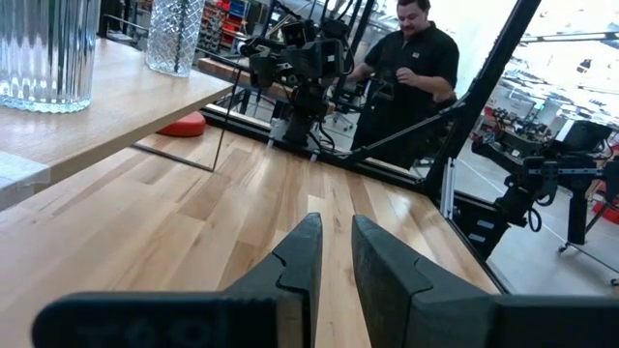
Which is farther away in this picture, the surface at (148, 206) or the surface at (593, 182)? surface at (593, 182)
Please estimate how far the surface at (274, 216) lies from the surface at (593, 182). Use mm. 706
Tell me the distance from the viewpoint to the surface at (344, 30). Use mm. 616
